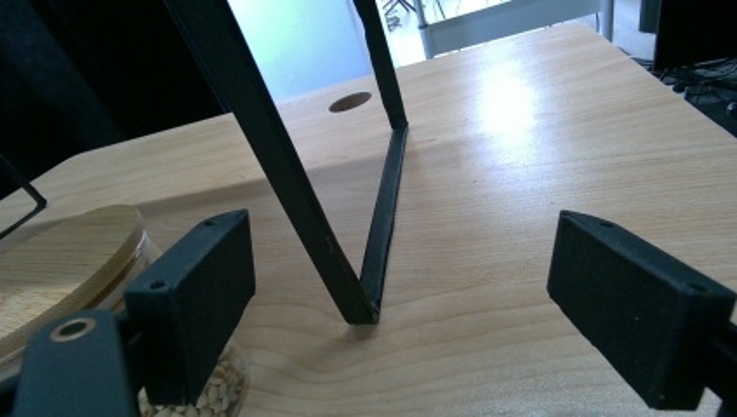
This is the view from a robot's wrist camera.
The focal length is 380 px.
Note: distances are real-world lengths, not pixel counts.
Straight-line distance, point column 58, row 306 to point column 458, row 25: 185.4cm.
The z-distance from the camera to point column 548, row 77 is 31.6cm.
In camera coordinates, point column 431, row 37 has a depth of 171.7cm.
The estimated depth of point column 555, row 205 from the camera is 19.2cm.
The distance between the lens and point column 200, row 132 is 49.8cm.
